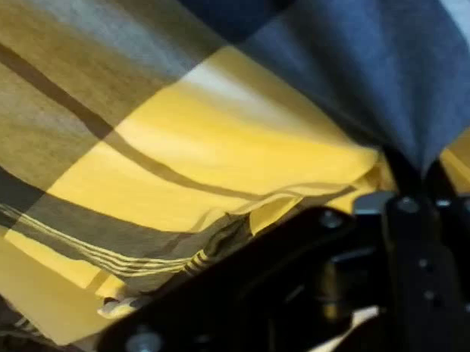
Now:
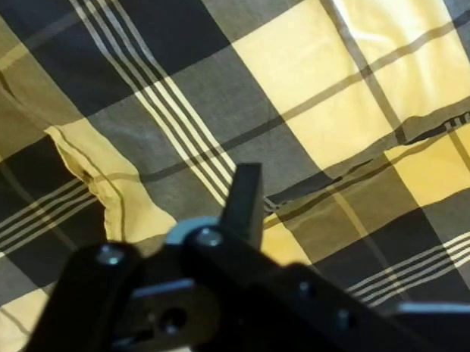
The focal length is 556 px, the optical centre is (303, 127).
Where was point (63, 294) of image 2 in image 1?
on the gripper
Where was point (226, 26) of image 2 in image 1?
out of view
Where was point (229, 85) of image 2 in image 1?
out of view
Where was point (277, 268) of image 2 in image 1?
on the gripper
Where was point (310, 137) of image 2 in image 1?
out of view
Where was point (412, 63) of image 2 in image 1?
out of view
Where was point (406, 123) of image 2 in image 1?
out of view
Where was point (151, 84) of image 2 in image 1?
out of view
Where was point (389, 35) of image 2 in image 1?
out of view
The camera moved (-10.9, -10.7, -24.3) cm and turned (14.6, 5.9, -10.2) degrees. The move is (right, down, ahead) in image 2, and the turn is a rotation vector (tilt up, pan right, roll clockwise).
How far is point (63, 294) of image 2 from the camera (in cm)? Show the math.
Same point in image 1: it moves with the camera, so can't triangulate
Estimated depth ≈ 9.7 cm
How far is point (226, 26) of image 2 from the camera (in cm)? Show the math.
Same point in image 1: out of view, so can't triangulate
Estimated depth ≈ 42.5 cm
